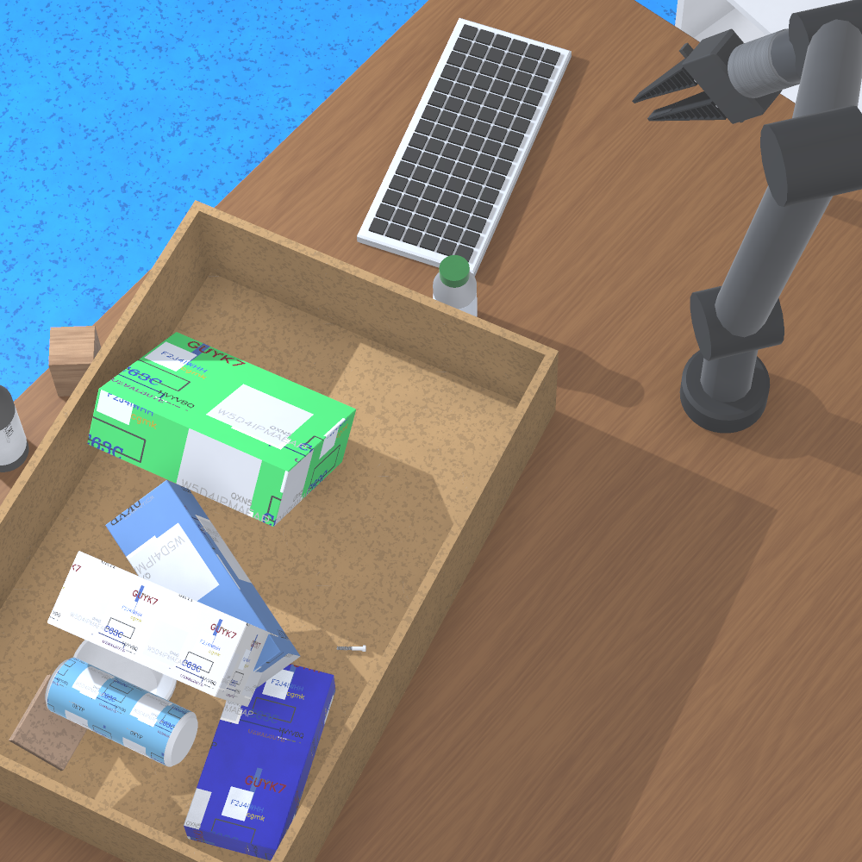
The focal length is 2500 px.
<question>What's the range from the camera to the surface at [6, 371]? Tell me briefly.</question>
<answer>Looks like 3.62 m.</answer>
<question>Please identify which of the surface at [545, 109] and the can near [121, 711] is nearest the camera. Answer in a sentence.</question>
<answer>The can near [121, 711] is the nearer one.</answer>
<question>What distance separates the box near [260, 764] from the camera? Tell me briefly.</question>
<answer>Around 2.30 m.</answer>
